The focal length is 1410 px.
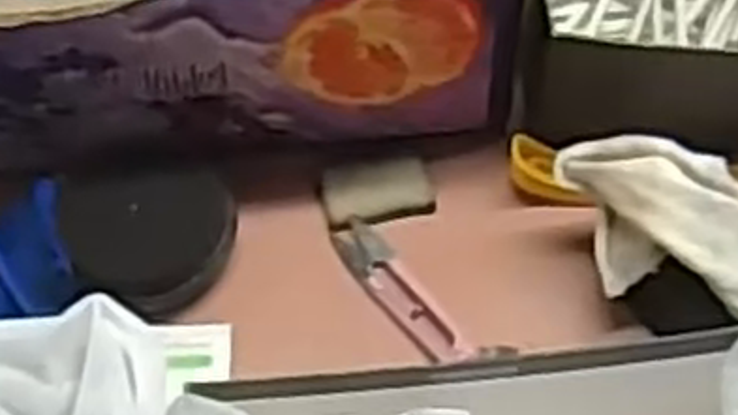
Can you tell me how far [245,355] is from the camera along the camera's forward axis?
2.298ft

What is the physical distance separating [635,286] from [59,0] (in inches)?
12.08

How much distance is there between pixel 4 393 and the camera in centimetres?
55.4

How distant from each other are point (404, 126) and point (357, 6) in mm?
98

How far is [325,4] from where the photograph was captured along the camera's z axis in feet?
2.217

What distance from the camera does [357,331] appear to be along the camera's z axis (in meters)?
0.704

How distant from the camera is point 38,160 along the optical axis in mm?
746

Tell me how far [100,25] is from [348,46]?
0.122 m

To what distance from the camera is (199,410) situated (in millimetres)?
560

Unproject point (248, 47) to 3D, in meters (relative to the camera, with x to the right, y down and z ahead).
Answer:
(-0.060, -0.079, 0.696)

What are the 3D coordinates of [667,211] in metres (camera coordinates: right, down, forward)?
(0.142, 0.002, 0.668)

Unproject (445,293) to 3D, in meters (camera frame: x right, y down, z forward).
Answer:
(0.039, 0.044, 0.715)

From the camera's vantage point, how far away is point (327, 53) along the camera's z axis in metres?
0.704

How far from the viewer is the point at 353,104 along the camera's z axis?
0.741 m

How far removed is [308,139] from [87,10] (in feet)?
0.515

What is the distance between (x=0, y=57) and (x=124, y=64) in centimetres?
6.0

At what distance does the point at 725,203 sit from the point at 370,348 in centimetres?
18.9

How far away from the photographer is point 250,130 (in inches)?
29.95
